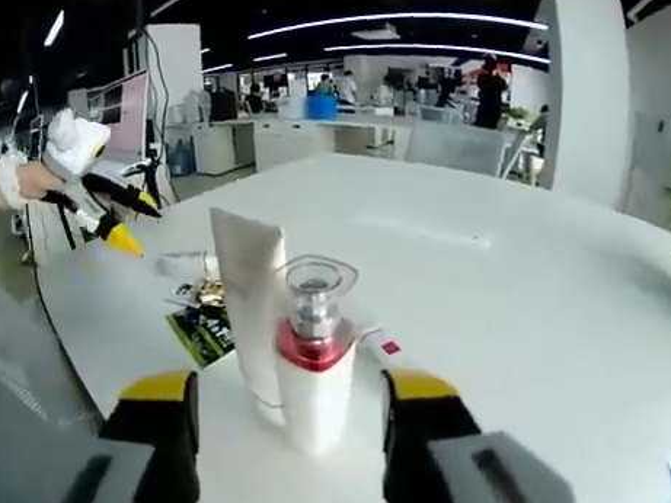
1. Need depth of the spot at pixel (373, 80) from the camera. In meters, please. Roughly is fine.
4.9 m
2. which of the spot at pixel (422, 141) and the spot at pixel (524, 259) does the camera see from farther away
the spot at pixel (422, 141)
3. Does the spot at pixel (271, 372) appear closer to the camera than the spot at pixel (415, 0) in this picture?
yes
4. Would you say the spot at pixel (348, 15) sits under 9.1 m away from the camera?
yes
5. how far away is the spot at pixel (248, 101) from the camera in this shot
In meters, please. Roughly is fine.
4.3 m
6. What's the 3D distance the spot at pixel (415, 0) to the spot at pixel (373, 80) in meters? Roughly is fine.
1.9 m
